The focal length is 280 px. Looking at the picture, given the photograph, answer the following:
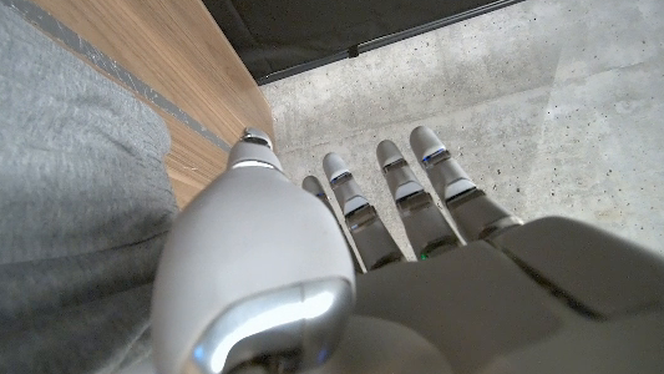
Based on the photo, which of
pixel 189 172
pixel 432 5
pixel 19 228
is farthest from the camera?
pixel 432 5

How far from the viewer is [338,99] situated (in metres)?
0.816

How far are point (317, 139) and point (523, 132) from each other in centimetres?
52.2

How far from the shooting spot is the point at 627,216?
2.135 ft

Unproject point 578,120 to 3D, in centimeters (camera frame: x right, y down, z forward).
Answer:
(58.2, -14.4, 71.0)

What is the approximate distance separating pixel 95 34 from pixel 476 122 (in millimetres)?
773

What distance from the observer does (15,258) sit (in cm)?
13.3

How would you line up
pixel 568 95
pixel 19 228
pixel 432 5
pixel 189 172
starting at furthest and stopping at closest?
pixel 568 95, pixel 432 5, pixel 189 172, pixel 19 228

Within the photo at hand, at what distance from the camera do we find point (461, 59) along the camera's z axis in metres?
0.781

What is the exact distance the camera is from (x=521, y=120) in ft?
2.399

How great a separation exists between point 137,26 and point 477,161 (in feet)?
2.403

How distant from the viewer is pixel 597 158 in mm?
685

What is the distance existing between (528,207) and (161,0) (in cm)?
81.6

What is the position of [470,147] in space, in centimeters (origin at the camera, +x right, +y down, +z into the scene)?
(34.9, -9.0, 73.8)

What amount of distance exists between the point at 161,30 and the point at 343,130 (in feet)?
1.676

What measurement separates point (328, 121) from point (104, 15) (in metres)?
0.583

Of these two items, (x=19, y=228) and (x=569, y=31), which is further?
(x=569, y=31)

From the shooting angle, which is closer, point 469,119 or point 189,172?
point 189,172

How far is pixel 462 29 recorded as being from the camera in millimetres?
794

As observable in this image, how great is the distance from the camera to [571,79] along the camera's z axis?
0.730 meters

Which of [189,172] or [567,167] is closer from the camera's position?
[189,172]

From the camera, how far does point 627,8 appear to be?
741mm

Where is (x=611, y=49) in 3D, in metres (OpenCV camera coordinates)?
(0.665, -0.301, 0.729)
